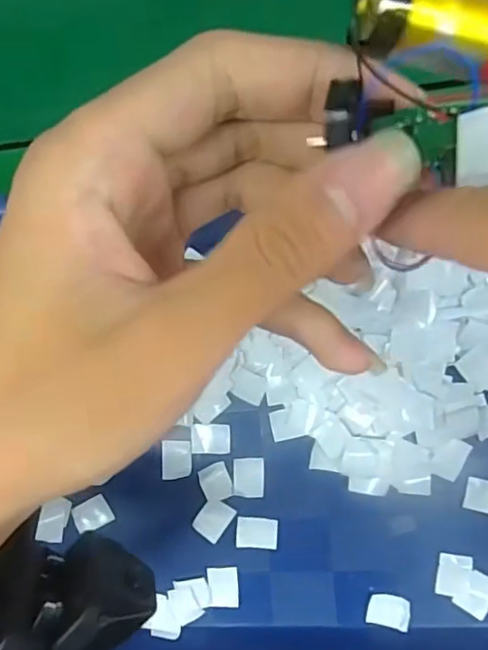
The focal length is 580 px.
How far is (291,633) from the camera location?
28.6 cm

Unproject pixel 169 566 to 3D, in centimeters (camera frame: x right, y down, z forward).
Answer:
(-3.8, 12.5, 28.8)

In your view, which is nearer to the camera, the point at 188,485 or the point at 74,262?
the point at 74,262

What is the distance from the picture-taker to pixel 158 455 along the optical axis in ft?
0.951

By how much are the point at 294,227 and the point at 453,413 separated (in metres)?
0.197

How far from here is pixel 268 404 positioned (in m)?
0.290

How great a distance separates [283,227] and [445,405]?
0.196 m

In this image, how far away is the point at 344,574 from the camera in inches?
11.25

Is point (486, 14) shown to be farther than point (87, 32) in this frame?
No

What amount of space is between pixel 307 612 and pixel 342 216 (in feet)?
0.769

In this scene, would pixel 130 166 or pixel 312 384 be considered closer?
pixel 130 166

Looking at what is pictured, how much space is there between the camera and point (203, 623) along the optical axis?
11.23 inches

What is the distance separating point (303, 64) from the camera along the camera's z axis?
134 millimetres

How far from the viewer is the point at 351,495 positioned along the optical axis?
285 millimetres

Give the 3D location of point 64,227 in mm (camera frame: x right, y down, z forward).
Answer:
(-37, -20, 120)

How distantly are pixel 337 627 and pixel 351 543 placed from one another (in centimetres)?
4.3

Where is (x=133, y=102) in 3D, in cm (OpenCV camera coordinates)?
(-2.4, -4.7, 12.7)

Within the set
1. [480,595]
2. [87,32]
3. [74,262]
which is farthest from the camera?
[87,32]

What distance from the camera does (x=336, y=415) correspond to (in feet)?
0.933

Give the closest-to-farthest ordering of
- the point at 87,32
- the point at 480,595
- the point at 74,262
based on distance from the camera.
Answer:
the point at 74,262
the point at 480,595
the point at 87,32

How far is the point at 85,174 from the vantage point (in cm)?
12.0

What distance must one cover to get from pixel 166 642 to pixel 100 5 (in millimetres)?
334

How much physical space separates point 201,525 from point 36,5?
0.288 m
